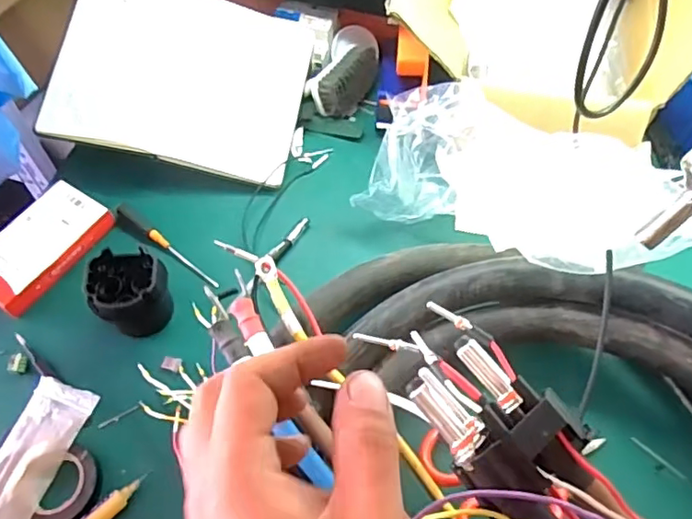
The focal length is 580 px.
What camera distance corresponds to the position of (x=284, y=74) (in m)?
0.745

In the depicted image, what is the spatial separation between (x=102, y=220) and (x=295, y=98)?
0.277 meters

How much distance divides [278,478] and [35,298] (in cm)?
51.5

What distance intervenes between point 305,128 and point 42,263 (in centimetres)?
34.0

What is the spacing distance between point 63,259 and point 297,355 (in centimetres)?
50.3

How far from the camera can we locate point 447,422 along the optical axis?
0.280 meters

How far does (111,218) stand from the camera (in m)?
0.651

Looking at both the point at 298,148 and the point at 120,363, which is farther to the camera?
the point at 298,148

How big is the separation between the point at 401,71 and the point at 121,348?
18.73 inches

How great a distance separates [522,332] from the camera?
1.769 feet

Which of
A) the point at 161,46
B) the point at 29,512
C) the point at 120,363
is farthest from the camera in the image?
the point at 161,46

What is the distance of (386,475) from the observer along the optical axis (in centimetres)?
18.8

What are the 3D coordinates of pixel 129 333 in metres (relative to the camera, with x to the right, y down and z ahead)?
(-0.213, 0.073, 0.562)

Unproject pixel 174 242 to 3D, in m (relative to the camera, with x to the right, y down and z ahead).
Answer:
(-0.191, -0.018, 0.640)

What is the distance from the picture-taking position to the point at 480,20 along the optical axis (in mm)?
755

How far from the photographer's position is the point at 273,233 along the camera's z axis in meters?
0.649

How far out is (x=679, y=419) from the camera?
0.539 m

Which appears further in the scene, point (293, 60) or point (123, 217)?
point (293, 60)

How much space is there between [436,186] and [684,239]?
25.1 cm

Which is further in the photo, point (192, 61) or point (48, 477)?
point (192, 61)

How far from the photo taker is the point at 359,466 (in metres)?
0.186

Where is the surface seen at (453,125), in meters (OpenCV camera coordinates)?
(0.111, -0.138, 0.613)

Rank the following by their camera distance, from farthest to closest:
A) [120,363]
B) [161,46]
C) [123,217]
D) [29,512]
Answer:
[161,46] > [123,217] > [120,363] > [29,512]
